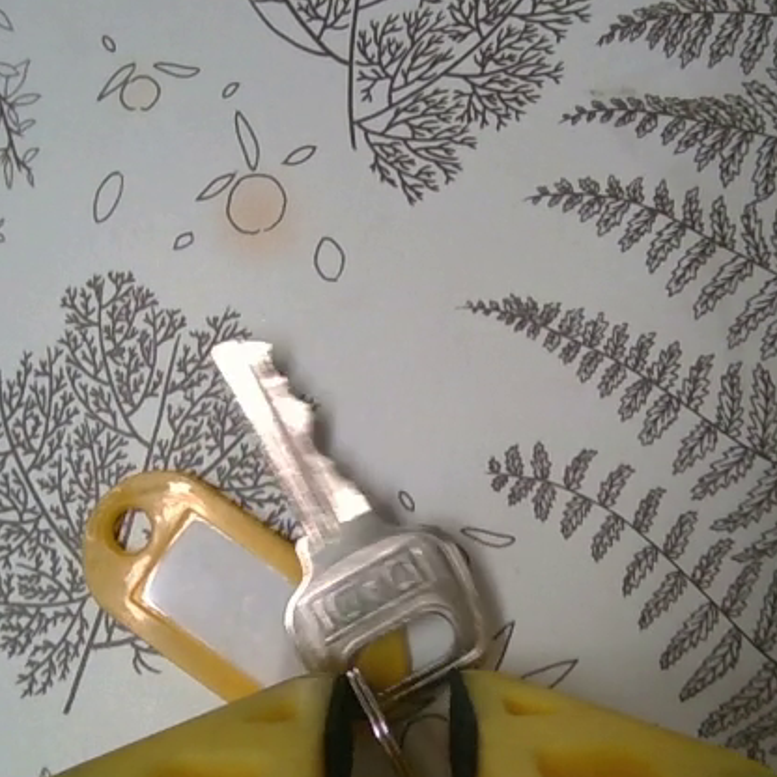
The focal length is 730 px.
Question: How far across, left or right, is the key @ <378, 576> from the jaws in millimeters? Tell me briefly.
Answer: Something like 3 mm to the left.

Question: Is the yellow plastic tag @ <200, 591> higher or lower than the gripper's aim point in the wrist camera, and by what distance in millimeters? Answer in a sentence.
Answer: Go 10 mm up.

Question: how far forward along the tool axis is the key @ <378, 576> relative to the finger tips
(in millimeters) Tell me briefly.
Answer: Still 11 mm.

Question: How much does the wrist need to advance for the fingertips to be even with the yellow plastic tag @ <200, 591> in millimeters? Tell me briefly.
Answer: The yellow plastic tag @ <200, 591>: 12 mm.

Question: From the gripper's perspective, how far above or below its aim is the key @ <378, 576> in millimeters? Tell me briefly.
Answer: 13 mm up.

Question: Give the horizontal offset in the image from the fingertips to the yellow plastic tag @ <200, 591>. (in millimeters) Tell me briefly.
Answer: About 27 mm to the left.

